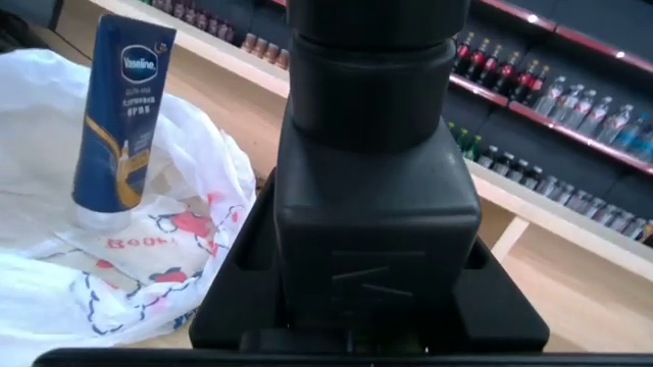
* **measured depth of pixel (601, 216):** 5 ft
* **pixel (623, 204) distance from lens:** 5 ft
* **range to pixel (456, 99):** 6 ft
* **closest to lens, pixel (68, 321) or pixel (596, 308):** pixel (68, 321)
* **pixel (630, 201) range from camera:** 5 ft
